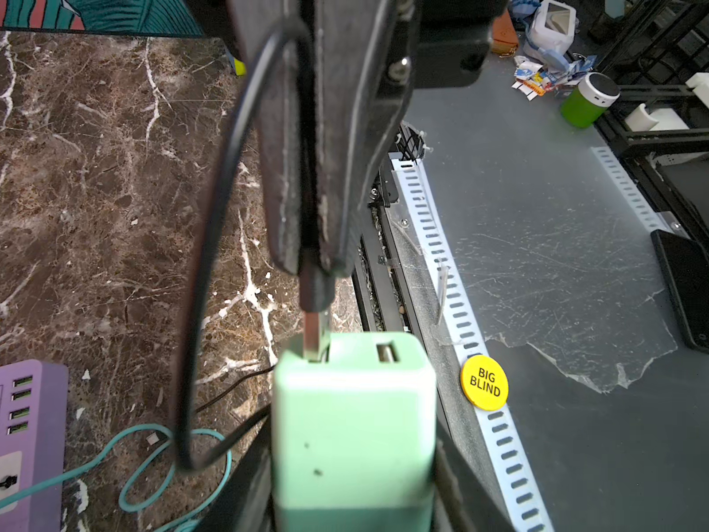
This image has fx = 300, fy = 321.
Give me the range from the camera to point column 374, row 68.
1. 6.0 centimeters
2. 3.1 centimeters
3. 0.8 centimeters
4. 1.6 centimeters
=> 1. 6.0 centimeters
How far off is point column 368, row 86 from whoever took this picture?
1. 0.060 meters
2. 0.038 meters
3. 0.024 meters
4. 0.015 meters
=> 1. 0.060 meters
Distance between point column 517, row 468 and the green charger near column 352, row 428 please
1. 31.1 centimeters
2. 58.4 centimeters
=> 1. 31.1 centimeters
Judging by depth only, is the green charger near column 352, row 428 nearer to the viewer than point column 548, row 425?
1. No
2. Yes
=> 2. Yes
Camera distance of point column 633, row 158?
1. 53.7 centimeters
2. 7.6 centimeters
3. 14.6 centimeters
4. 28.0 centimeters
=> 1. 53.7 centimeters
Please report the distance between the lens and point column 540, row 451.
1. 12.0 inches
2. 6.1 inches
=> 1. 12.0 inches
